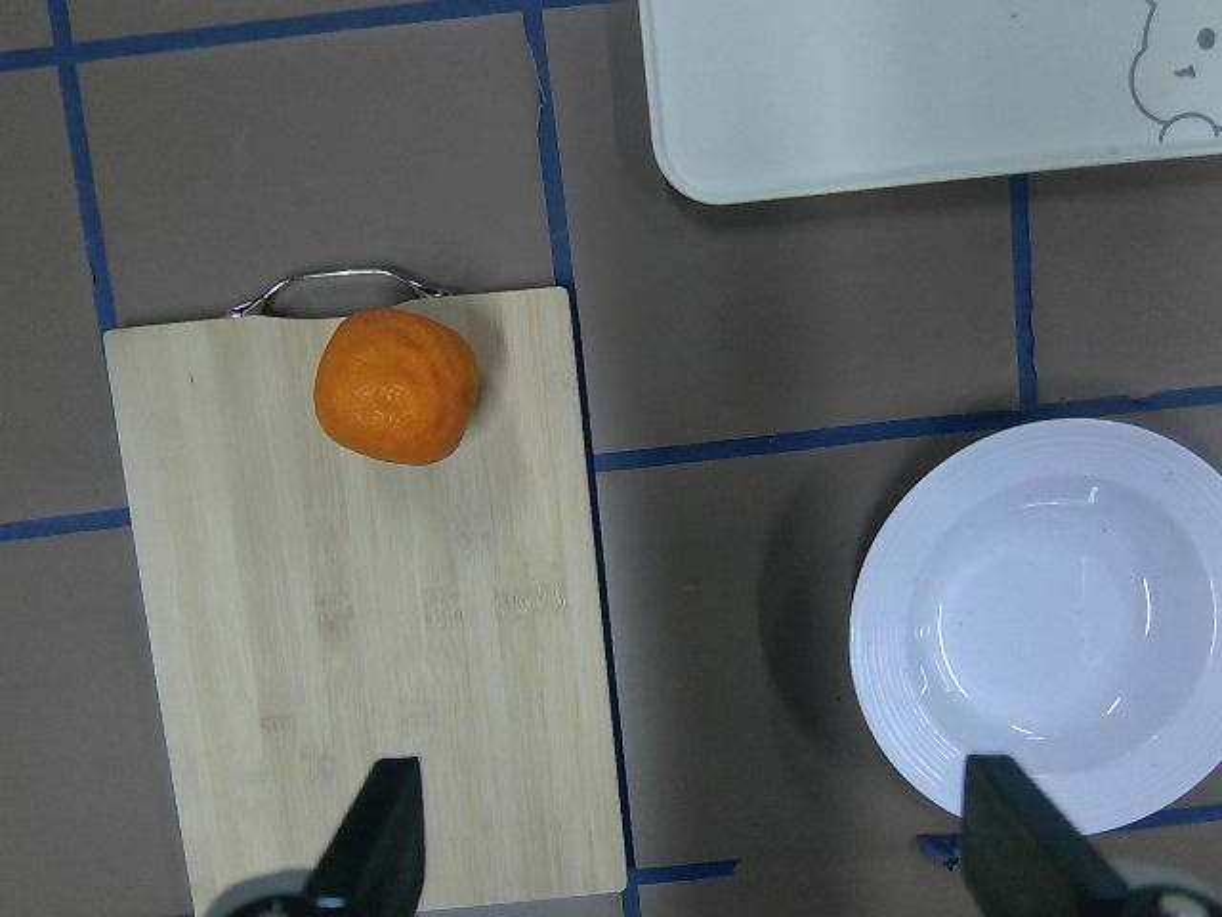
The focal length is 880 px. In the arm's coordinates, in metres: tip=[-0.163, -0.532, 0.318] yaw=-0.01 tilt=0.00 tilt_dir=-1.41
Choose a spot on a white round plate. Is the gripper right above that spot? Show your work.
White round plate: at (1037, 593)
Where the gripper would land: (639, 503)
Gap right in the picture: about 0.216 m
Gap up in the picture: about -0.051 m
Picture right, in the arm's axes = (cos(yaw), sin(yaw)) = (cos(-0.01), sin(-0.01)) = (1.000, -0.010)
Picture up, in the arm's axes = (-sin(yaw), cos(yaw)) = (0.010, 1.000)
Move = gap right * picture right + gap up * picture up = 0.216 * (1.000, -0.010) + (-0.051) * (0.010, 1.000) = (0.215, -0.053) m
Target = tip + move = (-0.163, -0.532) + (0.215, -0.053) = (0.052, -0.585) m
Distance to move = sqrt(0.215^2 + (-0.053)^2) = 0.221 m
Lined up (within 0.02 m)? 0.221 >= 0.02, so no
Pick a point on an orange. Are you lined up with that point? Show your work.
Orange: at (396, 383)
Where the gripper would land: (639, 503)
Gap right in the picture: about -0.110 m
Gap up in the picture: about 0.067 m
Picture right, in the arm's axes = (cos(yaw), sin(yaw)) = (cos(-0.01), sin(-0.01)) = (1.000, -0.010)
Picture up, in the arm's axes = (-sin(yaw), cos(yaw)) = (0.010, 1.000)
Move = gap right * picture right + gap up * picture up = -0.110 * (1.000, -0.010) + 0.067 * (0.010, 1.000) = (-0.109, 0.068) m
Target = tip + move = (-0.163, -0.532) + (-0.109, 0.068) = (-0.272, -0.464) m
Distance to move = sqrt((-0.109)^2 + 0.068^2) = 0.128 m
Lined up (within 0.02 m)? 0.128 >= 0.02, so no
